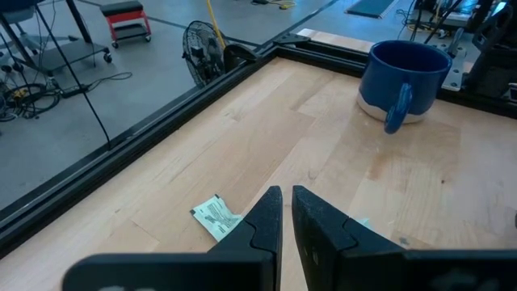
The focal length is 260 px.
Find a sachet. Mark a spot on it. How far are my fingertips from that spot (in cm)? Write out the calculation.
Where the fingertips would meet: pixel (284, 193), depth ≈ 11.0 cm
Sachet: pixel (216, 217), depth ≈ 26.8 cm
Ahead = object depth - fingertip depth = 26.8 - 11.0 = 15.8 cm
Right of the fingertips ≈ -5.6 cm
Down from the fingertips ≈ 5.2 cm
Total distance = sqrt(ahead^2 + right^2 + down^2) = sqrt(15.8^2 + (-5.6)^2 + 5.2^2) = 17.6 cm
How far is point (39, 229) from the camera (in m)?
0.260
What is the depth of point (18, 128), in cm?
177.8
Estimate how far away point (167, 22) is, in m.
3.270
